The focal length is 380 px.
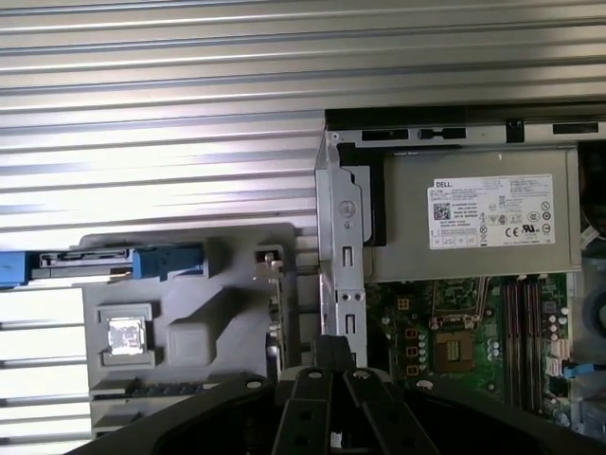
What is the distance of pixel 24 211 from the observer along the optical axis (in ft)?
1.246

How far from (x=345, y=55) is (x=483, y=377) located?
353mm

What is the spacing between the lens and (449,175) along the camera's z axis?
0.225 metres

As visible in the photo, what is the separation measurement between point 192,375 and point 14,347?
0.188 meters

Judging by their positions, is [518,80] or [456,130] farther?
[518,80]

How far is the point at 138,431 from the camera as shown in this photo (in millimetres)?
82

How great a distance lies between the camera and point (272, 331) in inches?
12.35

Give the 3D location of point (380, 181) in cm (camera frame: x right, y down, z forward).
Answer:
(4.3, -2.9, 21.2)

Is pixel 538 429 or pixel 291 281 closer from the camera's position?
pixel 538 429

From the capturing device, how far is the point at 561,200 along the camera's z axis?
0.226 m

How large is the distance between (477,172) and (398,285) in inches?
6.51

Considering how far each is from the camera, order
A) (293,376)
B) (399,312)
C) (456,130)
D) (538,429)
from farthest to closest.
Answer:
(399,312) → (456,130) → (293,376) → (538,429)

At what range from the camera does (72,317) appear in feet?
1.245

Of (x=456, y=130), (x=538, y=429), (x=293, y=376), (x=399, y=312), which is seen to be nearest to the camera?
(x=538, y=429)

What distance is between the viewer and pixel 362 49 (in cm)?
37.8

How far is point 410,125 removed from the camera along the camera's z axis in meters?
0.214

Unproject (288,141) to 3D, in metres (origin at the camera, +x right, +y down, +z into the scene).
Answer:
(-0.016, -0.091, 0.379)

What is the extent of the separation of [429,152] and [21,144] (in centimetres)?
39.9

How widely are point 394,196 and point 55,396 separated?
39.7 centimetres

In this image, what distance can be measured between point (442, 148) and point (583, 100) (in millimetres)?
274

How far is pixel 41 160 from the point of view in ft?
1.244

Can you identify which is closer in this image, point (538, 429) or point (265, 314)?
point (538, 429)

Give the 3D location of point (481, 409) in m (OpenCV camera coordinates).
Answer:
(0.045, 0.044, 0.093)
